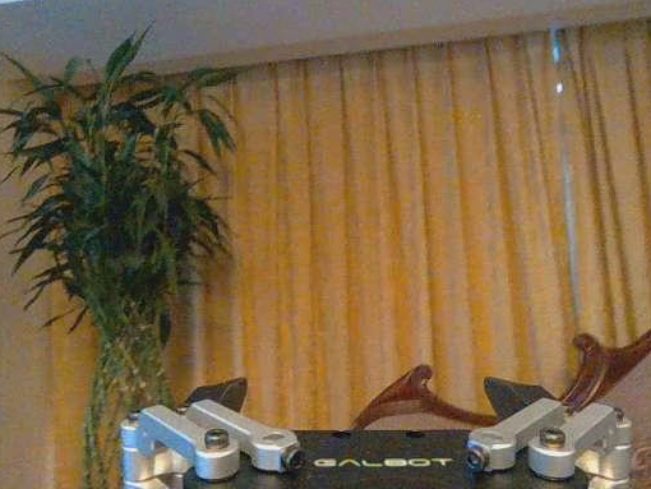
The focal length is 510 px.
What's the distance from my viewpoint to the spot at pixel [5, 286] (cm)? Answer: 228.6 cm or so.
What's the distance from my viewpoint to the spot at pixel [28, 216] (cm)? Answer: 177.2 cm or so.
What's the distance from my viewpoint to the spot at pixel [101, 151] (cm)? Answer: 174.7 cm or so.
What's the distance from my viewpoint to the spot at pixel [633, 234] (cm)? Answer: 217.7 cm or so.
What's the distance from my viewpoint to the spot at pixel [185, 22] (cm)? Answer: 207.1 cm or so.
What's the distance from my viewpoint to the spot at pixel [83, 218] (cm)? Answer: 168.7 cm or so.
